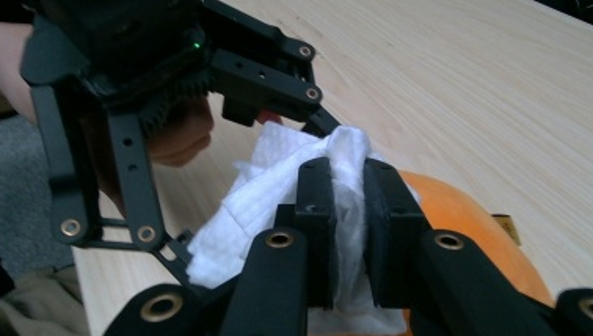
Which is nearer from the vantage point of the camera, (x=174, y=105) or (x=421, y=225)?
(x=421, y=225)

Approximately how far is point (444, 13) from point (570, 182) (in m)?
0.277

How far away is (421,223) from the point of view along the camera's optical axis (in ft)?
0.231

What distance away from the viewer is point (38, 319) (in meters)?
0.294

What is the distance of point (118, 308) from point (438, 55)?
36.7cm

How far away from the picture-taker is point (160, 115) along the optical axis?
0.140 meters

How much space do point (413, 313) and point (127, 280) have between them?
19.0cm

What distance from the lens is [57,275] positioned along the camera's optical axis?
34.2 cm

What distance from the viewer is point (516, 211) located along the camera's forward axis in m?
0.236

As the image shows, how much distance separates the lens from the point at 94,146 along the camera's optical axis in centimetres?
14.1

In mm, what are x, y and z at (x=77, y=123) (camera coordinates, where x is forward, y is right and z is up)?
(129, -81, 17)

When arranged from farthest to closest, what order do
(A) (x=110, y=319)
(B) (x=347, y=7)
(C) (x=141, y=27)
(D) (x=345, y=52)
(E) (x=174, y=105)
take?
1. (B) (x=347, y=7)
2. (D) (x=345, y=52)
3. (A) (x=110, y=319)
4. (E) (x=174, y=105)
5. (C) (x=141, y=27)

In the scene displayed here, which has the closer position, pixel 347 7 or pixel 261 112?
pixel 261 112

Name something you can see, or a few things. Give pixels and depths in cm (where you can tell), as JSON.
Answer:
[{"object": "pumpkin", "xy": [463, 214]}, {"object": "crumpled white wipe", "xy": [245, 208], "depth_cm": 9.6}]

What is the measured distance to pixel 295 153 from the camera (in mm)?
109

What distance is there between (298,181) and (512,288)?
49 mm

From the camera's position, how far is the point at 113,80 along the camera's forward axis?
0.127 m

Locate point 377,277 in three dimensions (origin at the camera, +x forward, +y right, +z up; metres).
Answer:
(0.076, 0.018, -0.024)
